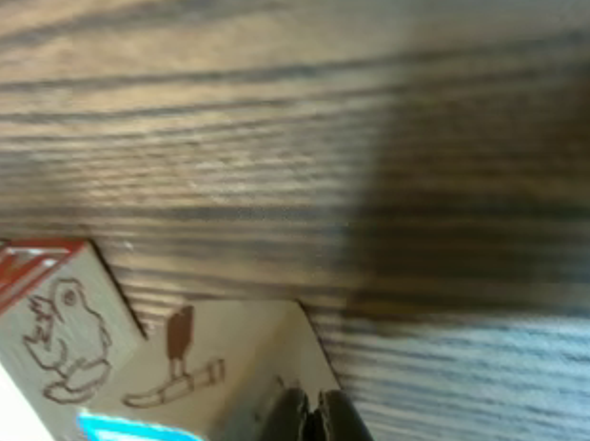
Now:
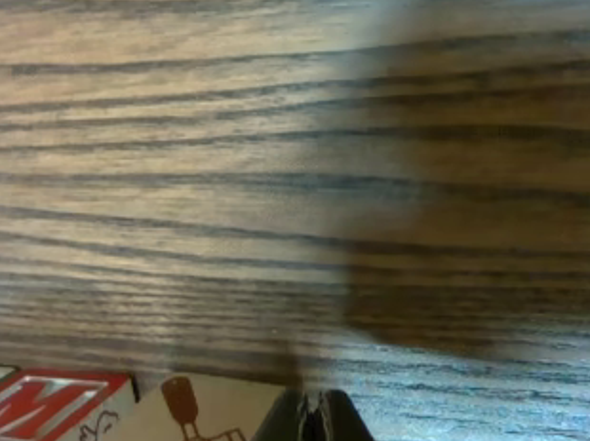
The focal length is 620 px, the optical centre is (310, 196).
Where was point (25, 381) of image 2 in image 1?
[7, 253]
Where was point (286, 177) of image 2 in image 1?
[148, 8]
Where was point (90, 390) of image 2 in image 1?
[51, 259]
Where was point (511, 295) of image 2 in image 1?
[422, 116]
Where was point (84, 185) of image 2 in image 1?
out of view
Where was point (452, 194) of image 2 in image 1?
out of view
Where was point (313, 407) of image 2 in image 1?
on the gripper
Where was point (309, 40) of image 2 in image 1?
out of view
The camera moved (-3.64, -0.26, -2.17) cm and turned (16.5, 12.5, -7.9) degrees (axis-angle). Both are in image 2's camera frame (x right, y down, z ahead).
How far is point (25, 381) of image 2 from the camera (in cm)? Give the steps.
Match in image 1: (7, 253)
Lens distortion: small
Without the rotation = (7, 253) rotated by (-16.5, -12.5, 7.9) degrees = (-234, 404)
Parallax in x = -234 - 25 = -259 px
Pixels from centre = -234 - 310 = -544 px
Depth = (focal length * move right - pixels from centre * move ahead) / parallax = (620 * (-3.64) - (-544) * (-2.17)) / (-259) = (-2256.8 - 1180.48) / (-259) = -3437.28 / (-259) = 13.3 cm
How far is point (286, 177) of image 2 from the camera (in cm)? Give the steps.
Match in image 1: (148, 8)
Lens distortion: small
Without the rotation = (148, 8) rotated by (-16.5, -12.5, 7.9) degrees = (21, 155)
Parallax in x = 21 - 286 = -265 px
Pixels from centre = 21 - 310 = -289 px
Depth = (focal length * move right - pixels from centre * move ahead) / parallax = (620 * (-3.64) - (-289) * (-2.17)) / (-265) = (-2256.8 - 627.13) / (-265) = -2883.93 / (-265) = 10.9 cm
